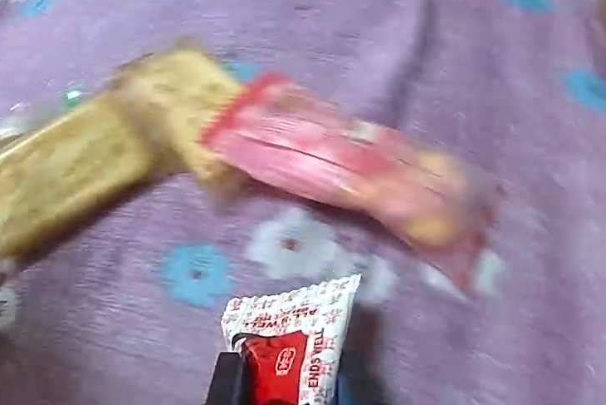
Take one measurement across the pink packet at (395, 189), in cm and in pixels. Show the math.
Actual span ≈ 9.4 cm
Endpoints: (230, 102), (486, 237)
Apparent span = √((486 − 230)² + (237 − 102)²) = 289 px
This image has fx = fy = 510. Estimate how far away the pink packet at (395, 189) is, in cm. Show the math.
Depth = focal length × actual span ÷ apparent span = 510 × 9.4 ÷ 289 = 16.6 cm
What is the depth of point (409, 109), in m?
0.18
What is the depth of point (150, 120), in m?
0.18
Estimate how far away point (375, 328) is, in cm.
13.7
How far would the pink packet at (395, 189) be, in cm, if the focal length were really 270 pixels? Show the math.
Depth = focal length × actual span ÷ apparent span = 270 × 9.4 ÷ 289 = 8.8 cm
